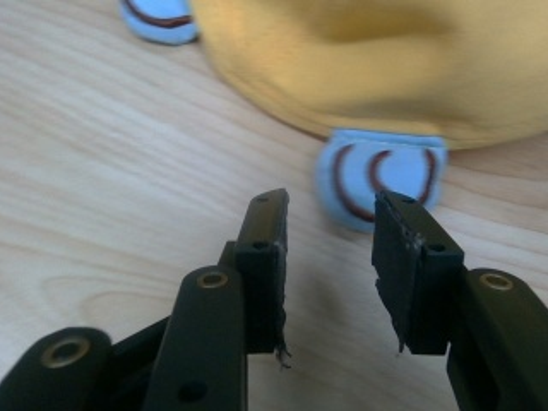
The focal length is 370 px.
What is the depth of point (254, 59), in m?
0.14
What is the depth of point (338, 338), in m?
0.12
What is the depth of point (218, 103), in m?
0.16
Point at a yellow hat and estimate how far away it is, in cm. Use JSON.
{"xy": [434, 53], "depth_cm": 12.2}
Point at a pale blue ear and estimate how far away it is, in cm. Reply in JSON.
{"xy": [156, 19], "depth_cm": 15.8}
